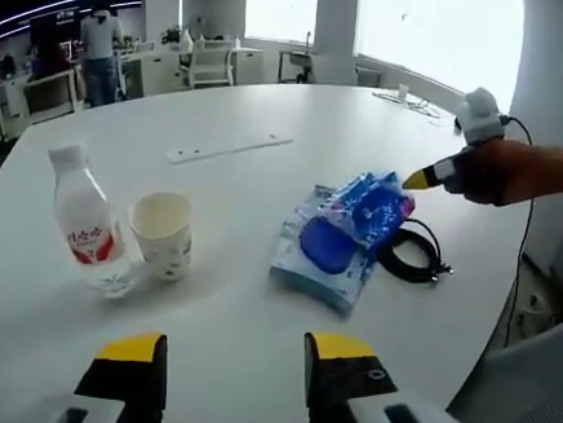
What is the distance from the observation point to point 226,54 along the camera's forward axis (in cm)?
273.2

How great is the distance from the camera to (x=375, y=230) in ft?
1.119

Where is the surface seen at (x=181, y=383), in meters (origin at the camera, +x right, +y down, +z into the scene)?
(-0.081, 0.151, 0.192)

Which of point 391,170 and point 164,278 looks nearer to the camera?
point 164,278

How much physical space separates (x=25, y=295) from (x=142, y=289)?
164 millimetres

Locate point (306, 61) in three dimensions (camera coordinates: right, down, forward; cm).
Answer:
(34.3, -169.1, 277.2)

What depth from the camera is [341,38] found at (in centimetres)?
266.2

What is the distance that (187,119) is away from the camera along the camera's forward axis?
0.695 m

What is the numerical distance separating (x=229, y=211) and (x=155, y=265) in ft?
0.512

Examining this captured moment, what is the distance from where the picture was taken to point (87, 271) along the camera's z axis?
211 mm

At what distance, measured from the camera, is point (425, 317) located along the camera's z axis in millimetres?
284

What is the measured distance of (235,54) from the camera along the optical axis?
294.7 centimetres

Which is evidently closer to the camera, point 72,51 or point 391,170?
point 391,170

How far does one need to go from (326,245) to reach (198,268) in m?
0.160

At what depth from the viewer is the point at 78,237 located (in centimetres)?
18.4

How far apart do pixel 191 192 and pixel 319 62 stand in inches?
55.60

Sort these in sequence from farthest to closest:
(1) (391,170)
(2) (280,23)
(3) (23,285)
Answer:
(2) (280,23), (1) (391,170), (3) (23,285)
